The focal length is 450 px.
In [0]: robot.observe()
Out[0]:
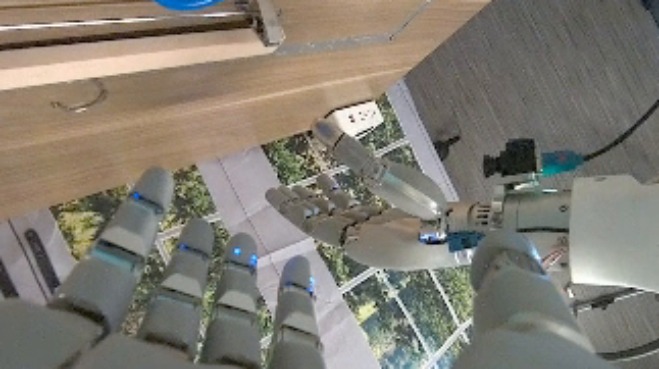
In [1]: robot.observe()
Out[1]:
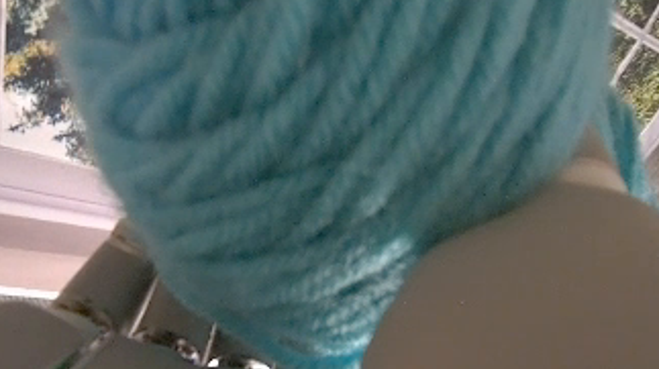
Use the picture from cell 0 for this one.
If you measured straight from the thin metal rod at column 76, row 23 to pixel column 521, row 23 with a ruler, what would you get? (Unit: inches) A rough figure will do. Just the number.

76

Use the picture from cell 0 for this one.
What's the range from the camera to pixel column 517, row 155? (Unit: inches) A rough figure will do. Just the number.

14

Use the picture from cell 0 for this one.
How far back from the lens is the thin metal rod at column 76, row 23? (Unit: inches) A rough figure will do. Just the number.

12

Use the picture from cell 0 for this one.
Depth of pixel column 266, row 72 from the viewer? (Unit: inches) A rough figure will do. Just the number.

23

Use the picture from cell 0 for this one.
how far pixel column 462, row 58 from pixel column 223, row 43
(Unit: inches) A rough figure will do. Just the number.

71

